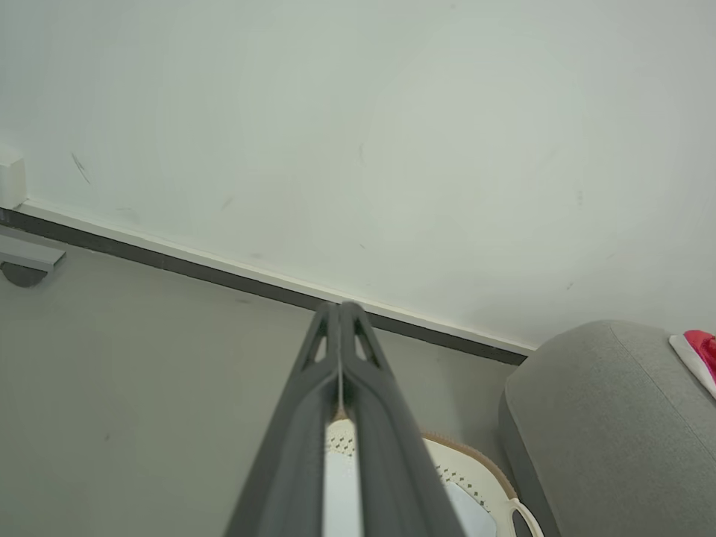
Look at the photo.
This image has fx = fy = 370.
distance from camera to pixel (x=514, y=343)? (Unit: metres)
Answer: 0.949
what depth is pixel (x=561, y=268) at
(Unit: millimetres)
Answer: 825
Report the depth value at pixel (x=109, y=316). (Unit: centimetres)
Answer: 62.1
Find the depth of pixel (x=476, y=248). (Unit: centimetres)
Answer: 78.7
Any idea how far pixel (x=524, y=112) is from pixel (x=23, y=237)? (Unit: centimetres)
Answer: 96.3
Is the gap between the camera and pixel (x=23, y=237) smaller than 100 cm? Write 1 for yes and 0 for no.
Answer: 1
